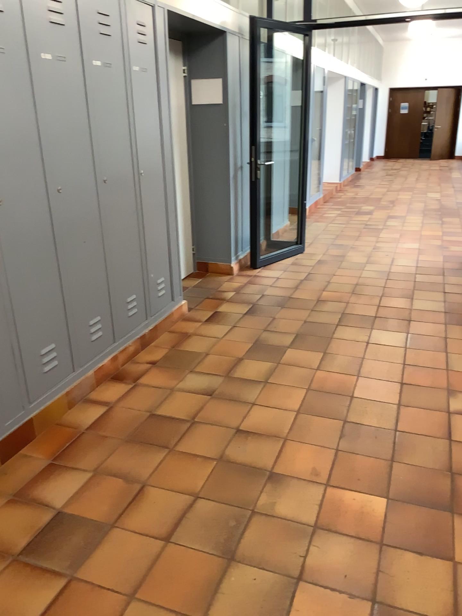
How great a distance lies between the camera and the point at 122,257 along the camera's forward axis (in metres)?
3.22

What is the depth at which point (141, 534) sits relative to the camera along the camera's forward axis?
193 centimetres

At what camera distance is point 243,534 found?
193cm

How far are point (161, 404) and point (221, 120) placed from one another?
2.93 metres

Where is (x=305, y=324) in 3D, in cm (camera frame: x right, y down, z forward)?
(57, 18, 383)

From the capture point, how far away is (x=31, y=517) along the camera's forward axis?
204 centimetres

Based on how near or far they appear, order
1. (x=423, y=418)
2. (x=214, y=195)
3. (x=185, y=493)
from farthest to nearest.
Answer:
(x=214, y=195) → (x=423, y=418) → (x=185, y=493)

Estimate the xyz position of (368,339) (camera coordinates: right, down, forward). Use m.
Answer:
(0.97, 0.27, 3.57)

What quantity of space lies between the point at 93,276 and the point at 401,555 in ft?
6.84

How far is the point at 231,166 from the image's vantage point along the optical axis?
488 cm

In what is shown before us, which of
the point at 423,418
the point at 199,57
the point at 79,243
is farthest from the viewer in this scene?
the point at 199,57

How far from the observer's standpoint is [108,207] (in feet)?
9.88

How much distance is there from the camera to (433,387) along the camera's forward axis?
2.91 metres

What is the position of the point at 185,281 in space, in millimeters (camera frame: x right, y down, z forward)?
(-424, -187, 4848)

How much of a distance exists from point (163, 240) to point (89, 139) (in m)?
1.05

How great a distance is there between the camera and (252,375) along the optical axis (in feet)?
10.2

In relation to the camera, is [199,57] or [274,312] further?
[199,57]

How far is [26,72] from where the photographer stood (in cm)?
228

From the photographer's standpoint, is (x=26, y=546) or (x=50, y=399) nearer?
(x=26, y=546)

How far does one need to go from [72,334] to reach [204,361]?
880mm

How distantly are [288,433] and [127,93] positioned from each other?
2.18 m

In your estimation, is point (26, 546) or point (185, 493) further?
point (185, 493)

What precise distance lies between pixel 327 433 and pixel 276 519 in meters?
0.64
